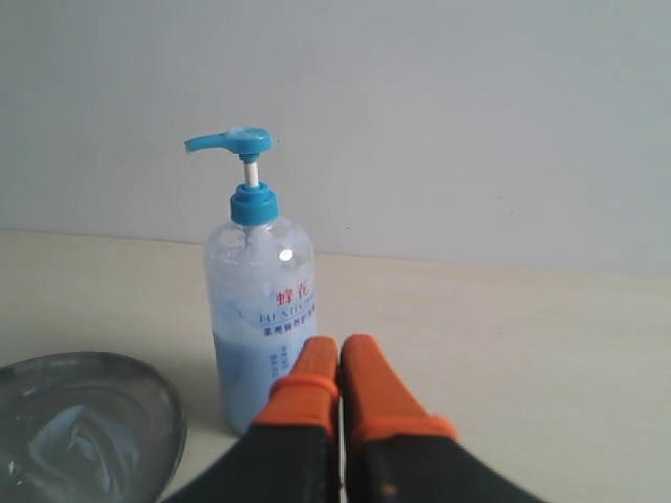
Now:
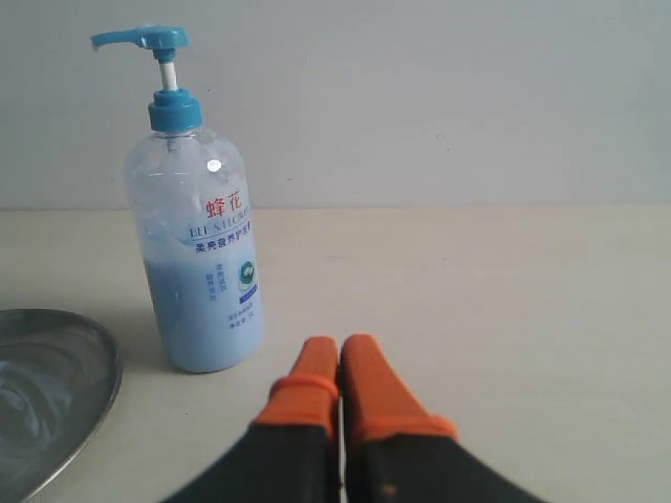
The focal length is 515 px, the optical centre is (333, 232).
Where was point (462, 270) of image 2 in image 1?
[517, 347]
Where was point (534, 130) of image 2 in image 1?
[601, 203]
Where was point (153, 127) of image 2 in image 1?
[233, 218]
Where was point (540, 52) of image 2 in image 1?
[613, 129]
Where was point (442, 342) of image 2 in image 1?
[493, 431]
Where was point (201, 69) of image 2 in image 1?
[273, 123]
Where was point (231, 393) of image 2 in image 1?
hidden
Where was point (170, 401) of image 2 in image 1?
hidden
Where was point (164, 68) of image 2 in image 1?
[247, 167]
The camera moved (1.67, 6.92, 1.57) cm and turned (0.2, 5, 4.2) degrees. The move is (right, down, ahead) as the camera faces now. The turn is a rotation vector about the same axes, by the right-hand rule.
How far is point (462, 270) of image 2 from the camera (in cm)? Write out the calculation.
In image 1: (517, 347)
Lens distortion: small
Without the rotation = (517, 347) rotated by (-0.2, -5, -4.2) degrees = (476, 334)
Parallax in y = 334 − 270 = 64 px
Pixels from centre = 334 − 232 = 102 px
Depth = (focal length × move down − pixels from centre × move ahead) ÷ parallax = (515 × 6.92 − 102 × 1.57) ÷ 64 = (3563.8 − 160.14) ÷ 64 = 3403.66 ÷ 64 = 53.2 cm
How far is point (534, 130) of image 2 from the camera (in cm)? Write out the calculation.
In image 1: (601, 203)
Lens distortion: small
Without the rotation = (601, 203) rotated by (-0.2, -5, -4.2) degrees = (544, 189)
Parallax in y = 189 − 130 = 59 px
Pixels from centre = 189 − 232 = -43 px
Depth = (focal length × move down − pixels from centre × move ahead) ÷ parallax = (515 × 6.92 − (-43) × 1.57) ÷ 59 = (3563.8 − (-67.51)) ÷ 59 = 3631.31 ÷ 59 = 61.5 cm
